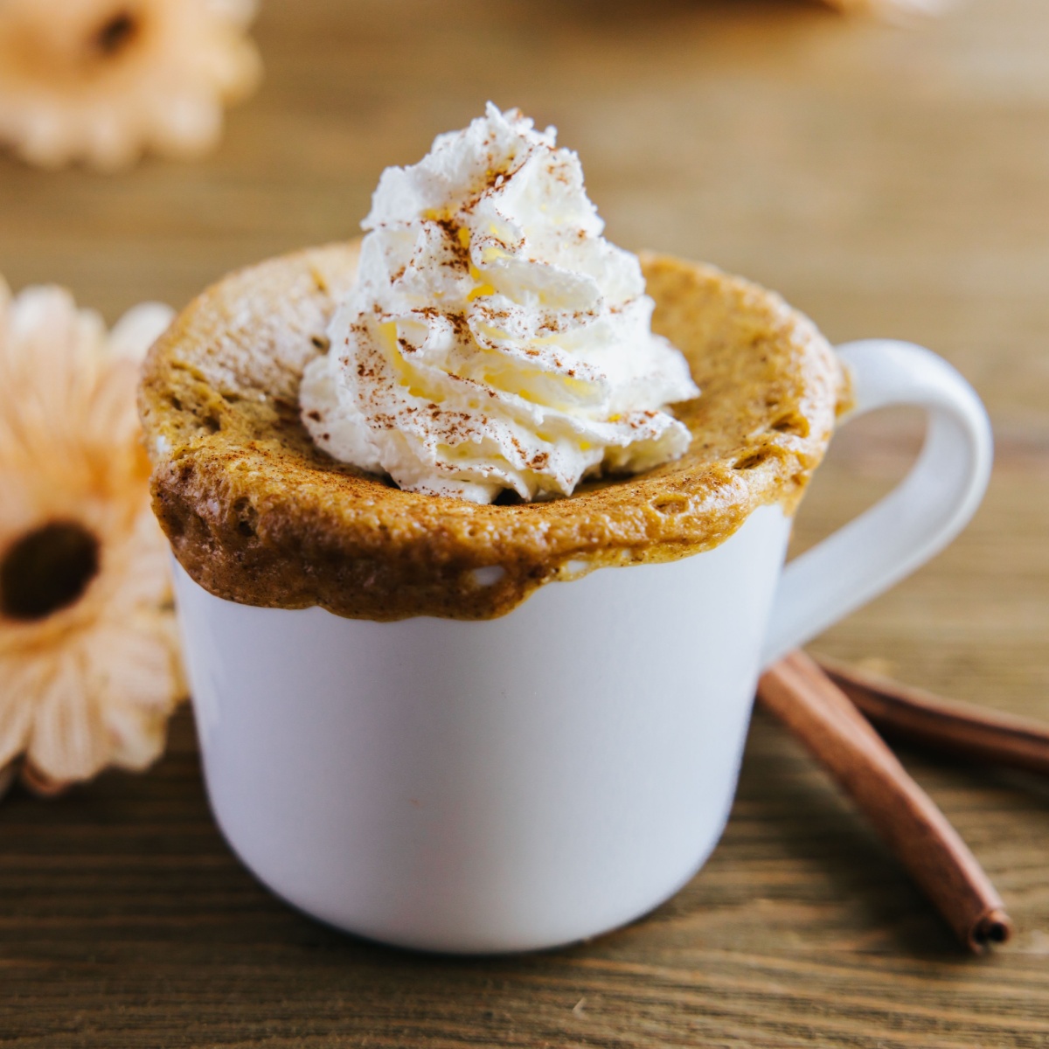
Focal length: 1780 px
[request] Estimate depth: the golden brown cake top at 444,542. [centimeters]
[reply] 21.1 cm
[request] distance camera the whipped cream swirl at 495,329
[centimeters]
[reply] 23.7 cm
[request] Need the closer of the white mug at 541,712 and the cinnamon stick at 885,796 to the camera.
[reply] the white mug
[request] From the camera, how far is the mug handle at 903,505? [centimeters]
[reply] 26.8 cm
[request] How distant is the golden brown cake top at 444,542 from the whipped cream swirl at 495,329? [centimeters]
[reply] 3.8 cm
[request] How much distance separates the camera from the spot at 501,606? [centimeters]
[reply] 21.5 cm
